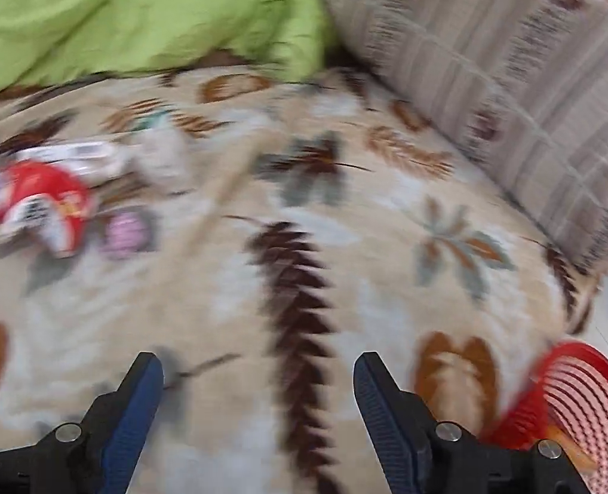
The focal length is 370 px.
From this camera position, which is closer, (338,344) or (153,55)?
(338,344)

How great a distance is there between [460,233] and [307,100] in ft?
1.040

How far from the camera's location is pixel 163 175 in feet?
0.952

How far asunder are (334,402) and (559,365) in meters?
0.232

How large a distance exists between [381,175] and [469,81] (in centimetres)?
24.4

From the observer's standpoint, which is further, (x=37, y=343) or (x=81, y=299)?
(x=81, y=299)

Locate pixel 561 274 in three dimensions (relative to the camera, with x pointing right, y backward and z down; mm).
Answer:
(343, -399, 31)

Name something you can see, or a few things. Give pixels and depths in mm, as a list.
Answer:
- bed [238,284]: 257 mm

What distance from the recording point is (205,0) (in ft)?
1.719

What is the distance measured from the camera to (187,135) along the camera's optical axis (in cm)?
39.7

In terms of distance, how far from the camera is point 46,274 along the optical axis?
218 mm

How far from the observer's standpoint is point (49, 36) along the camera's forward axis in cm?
39.5

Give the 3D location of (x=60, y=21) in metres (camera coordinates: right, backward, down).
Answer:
(-0.361, -0.395, -0.360)

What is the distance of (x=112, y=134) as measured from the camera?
1.211 ft

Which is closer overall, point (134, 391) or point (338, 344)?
point (134, 391)

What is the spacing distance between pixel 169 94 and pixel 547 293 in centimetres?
56.6

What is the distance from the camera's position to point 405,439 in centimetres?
7.4

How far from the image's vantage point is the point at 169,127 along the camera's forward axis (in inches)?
12.21
